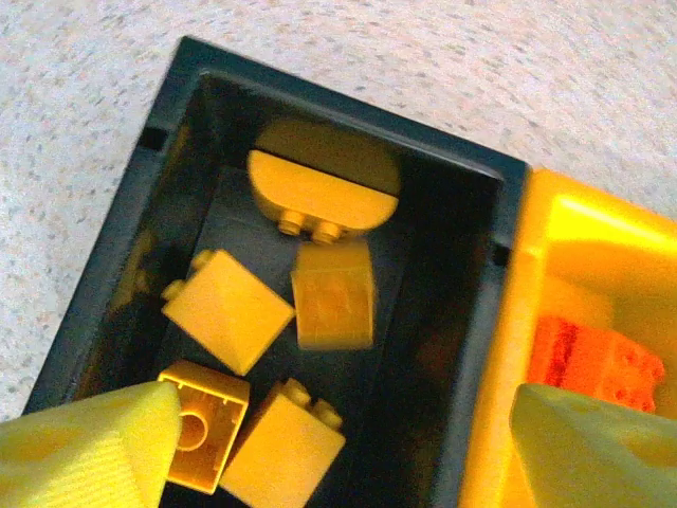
is the gripper right of the orange brick located at (598, 365)?
(A) Yes
(B) No
B

In the wrist camera's frame, what's the left/right, up/down and forward/back translation from the orange brick located at (598, 365) to the black bin located at (116, 265)?
(A) right: 173 millimetres, then up: 46 millimetres, then back: 67 millimetres
(B) left: 173 millimetres, then up: 46 millimetres, then back: 67 millimetres
(C) left: 173 millimetres, then down: 46 millimetres, then back: 67 millimetres
(D) right: 173 millimetres, then down: 46 millimetres, then back: 67 millimetres
B

What's the horizontal direction, as seen in this image, that the yellow bin located at (534, 265) should be moved to line up with the gripper?
(A) right
(B) left
B

To get to the yellow bin located at (534, 265), does the orange brick located at (598, 365) need to travel up or down in the frame?
(A) down
(B) up
B

